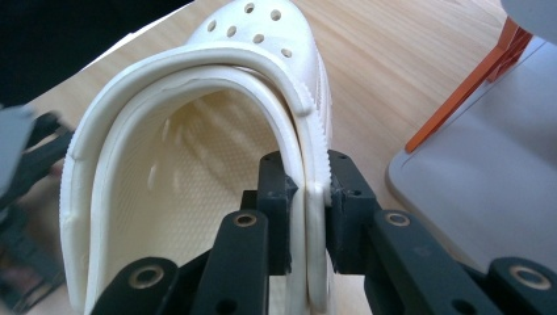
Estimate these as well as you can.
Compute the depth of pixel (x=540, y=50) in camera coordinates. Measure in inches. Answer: about 10.4 in
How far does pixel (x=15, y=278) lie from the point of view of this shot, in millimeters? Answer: about 181 mm
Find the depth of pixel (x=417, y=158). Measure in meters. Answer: about 0.235 m
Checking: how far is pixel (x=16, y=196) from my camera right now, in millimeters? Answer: about 196 mm
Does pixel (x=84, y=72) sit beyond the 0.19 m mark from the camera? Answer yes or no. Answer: yes
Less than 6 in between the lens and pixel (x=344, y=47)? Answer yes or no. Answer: no
